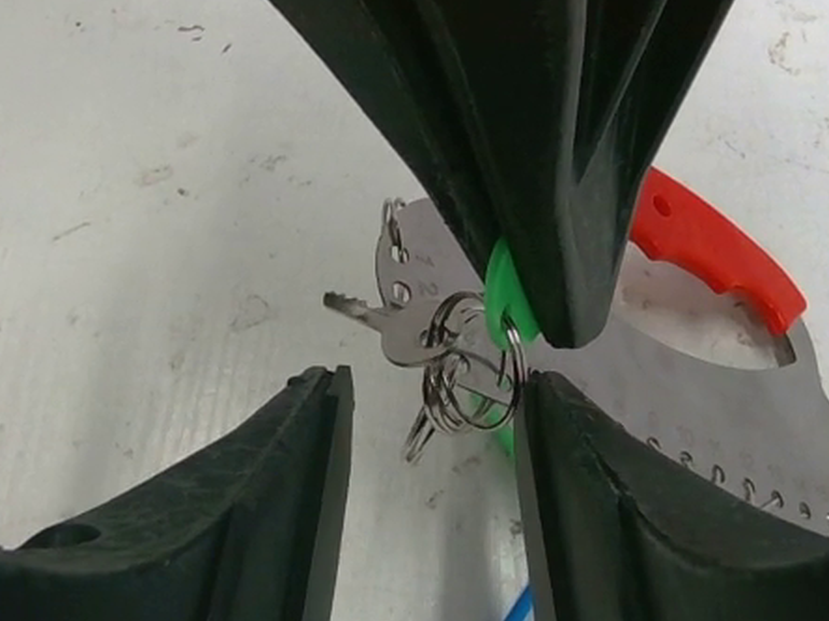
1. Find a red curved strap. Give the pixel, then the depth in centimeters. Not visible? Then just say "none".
(717, 245), 23.9 cm
